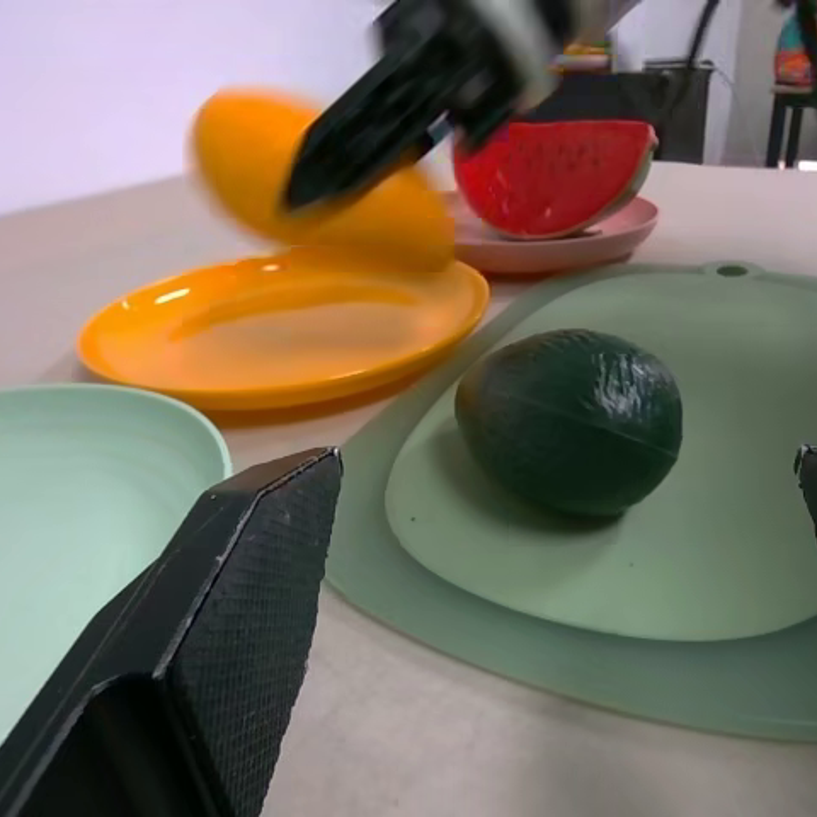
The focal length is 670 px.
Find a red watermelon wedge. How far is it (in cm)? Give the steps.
Position in the image: (550, 169)
Endpoints: (457, 182), (644, 177)
Apparent size = √((644 − 457)² + (182 − 177)²) = 187 px
Real size ≈ 13.5 cm
Distance from the camera = focal length × real size / apparent size = 670 × 13.5 / 187 = 48.4 cm
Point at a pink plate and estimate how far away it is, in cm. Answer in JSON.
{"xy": [560, 247], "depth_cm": 41.6}
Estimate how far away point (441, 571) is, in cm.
19.5
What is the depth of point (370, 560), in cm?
20.0
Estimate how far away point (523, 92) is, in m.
0.261
